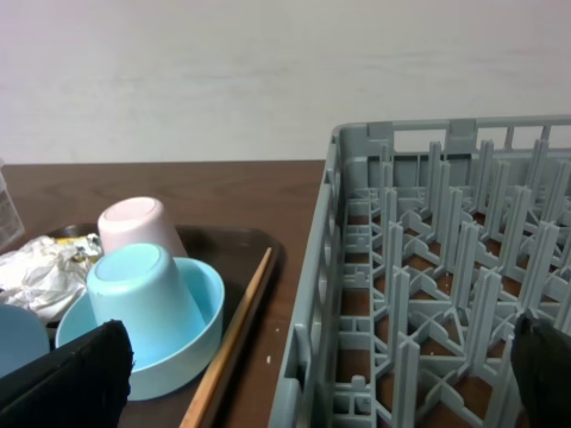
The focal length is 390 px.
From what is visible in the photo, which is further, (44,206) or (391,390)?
(44,206)

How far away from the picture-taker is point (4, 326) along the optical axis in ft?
1.008

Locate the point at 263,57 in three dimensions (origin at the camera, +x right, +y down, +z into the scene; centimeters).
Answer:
(-3.1, -22.6, 55.9)

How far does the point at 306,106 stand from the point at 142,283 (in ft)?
1.326

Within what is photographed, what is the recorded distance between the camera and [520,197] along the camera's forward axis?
0.970ft

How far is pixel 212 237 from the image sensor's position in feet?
1.469

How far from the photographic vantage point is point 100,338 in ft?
0.287

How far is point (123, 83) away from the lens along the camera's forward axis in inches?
24.80

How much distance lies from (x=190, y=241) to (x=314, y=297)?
26.1 centimetres

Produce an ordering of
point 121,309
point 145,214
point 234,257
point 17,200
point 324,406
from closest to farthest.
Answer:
point 324,406
point 121,309
point 145,214
point 234,257
point 17,200

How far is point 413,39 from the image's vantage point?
0.503m

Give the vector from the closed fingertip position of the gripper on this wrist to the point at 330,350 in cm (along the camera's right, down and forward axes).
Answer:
(2.3, 5.6, 15.9)

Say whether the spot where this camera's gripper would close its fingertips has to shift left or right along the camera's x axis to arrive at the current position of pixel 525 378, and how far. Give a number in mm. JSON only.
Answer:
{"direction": "right", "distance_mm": 49}

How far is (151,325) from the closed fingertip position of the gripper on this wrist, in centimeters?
19.7

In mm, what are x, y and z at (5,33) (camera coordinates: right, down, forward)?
(-437, -283, 632)

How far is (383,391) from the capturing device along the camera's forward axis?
0.828 ft

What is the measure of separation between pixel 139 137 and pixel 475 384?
0.616 m

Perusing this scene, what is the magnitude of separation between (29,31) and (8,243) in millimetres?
346

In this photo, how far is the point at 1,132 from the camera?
73.2cm

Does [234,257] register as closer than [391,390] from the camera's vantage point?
No

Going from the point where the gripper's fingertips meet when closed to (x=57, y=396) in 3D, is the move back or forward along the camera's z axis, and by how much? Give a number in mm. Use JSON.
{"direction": "back", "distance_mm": 21}

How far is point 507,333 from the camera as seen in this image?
272 mm

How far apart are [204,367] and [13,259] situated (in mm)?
222

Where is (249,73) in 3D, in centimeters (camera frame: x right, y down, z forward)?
(-5.3, -20.9, 57.5)

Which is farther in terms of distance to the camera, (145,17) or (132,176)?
(132,176)

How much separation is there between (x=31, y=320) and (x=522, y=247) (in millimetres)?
412

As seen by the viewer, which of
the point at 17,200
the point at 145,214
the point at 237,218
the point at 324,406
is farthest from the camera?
the point at 17,200
